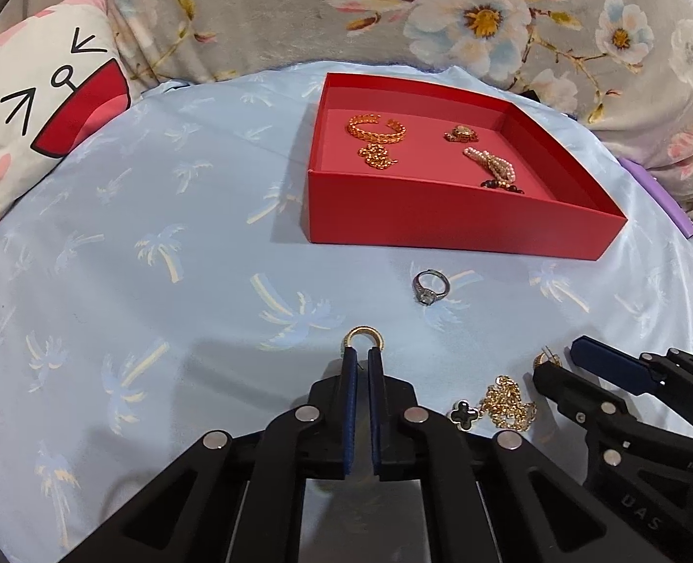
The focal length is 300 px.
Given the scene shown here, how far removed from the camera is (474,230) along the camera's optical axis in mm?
168

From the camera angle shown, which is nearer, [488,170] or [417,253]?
[417,253]

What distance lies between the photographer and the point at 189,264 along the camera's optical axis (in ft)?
0.523

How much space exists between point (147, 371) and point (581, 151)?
0.565 meters

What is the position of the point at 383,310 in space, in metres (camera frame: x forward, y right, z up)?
(0.150, 0.019, -0.014)

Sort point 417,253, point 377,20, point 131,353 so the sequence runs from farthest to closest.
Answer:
point 377,20, point 417,253, point 131,353

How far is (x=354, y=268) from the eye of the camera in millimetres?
167

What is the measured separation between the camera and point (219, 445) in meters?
0.062

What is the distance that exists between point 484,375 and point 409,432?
0.077 meters

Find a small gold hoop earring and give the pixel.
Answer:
(362, 336)

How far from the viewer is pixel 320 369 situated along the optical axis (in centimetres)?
12.8

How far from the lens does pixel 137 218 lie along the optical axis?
0.183m

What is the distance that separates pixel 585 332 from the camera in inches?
5.78

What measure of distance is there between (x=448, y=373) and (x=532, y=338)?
0.060 meters

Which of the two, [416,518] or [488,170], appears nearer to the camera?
[416,518]

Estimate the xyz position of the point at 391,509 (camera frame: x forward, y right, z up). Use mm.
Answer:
(90, 16, -88)

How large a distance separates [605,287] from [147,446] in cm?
31.1

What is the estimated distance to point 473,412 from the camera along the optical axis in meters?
0.116
